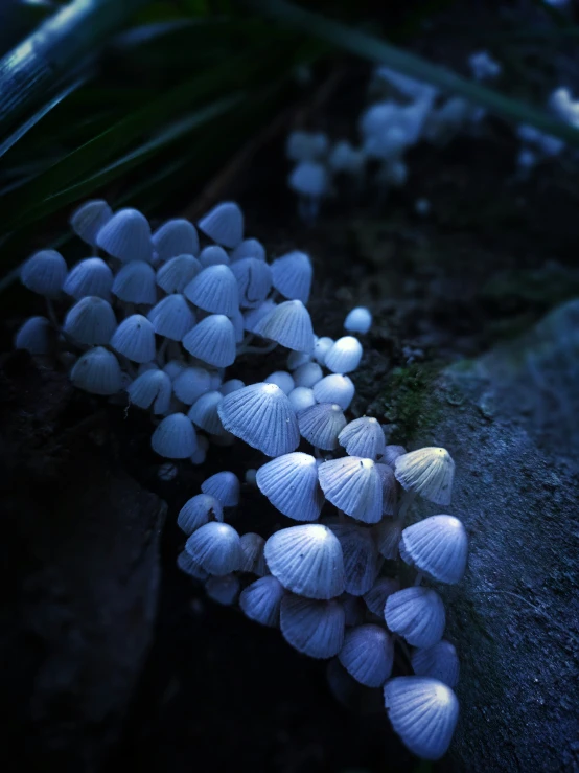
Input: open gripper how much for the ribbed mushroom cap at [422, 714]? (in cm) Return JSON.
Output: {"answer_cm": 1.2}
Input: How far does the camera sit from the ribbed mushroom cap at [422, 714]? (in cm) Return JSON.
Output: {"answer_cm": 12.5}
